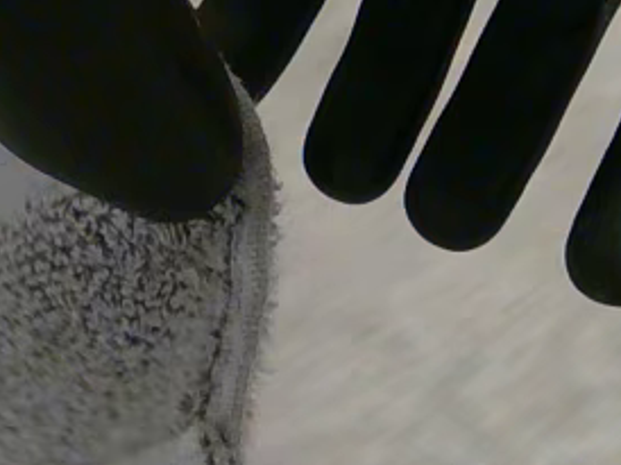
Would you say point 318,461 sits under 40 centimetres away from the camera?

no

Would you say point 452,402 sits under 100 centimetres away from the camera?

yes

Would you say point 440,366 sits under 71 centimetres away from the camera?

yes

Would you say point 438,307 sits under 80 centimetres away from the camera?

yes

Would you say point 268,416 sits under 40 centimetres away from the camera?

no

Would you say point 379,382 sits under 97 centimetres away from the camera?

yes

